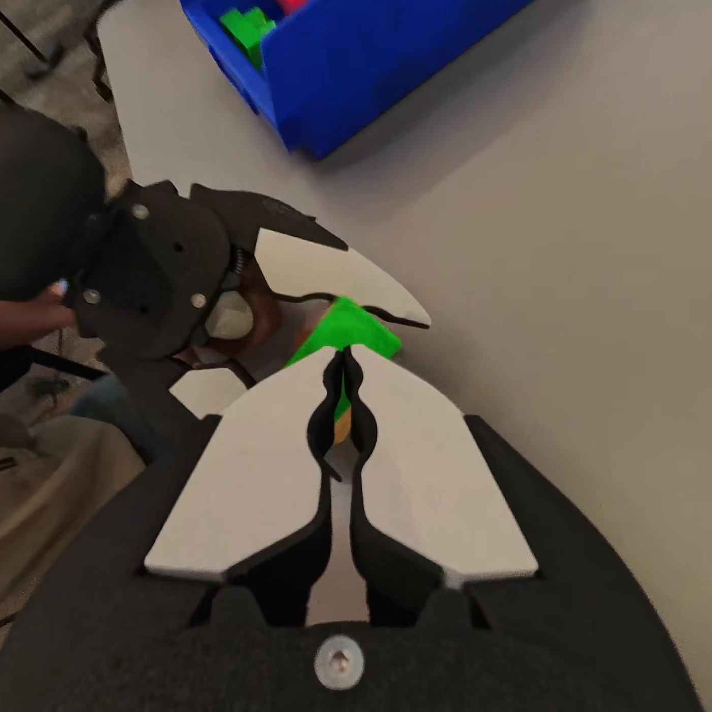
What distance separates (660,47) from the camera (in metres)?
0.287

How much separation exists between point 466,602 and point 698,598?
0.648 feet

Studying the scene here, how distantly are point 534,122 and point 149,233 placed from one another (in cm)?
26.6

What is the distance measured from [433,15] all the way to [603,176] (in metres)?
0.159

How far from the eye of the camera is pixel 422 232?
0.290 meters

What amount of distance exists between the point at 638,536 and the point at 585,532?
6.62 inches

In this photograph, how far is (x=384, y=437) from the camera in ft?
0.287

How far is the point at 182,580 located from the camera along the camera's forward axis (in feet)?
0.195

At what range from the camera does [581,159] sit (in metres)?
0.275

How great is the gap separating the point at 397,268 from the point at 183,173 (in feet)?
0.793

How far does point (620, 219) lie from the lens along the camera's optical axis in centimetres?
25.3

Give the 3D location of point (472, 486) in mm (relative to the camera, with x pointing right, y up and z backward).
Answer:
(22, -25, -77)

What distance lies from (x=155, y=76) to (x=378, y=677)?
57.7 centimetres

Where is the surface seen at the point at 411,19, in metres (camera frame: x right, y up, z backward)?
(0.036, 0.222, -0.287)

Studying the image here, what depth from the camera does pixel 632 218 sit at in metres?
0.252

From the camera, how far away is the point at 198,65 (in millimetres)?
438

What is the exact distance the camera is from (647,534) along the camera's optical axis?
0.635 feet

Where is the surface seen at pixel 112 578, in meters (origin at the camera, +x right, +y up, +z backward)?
(-0.037, -0.034, -0.059)
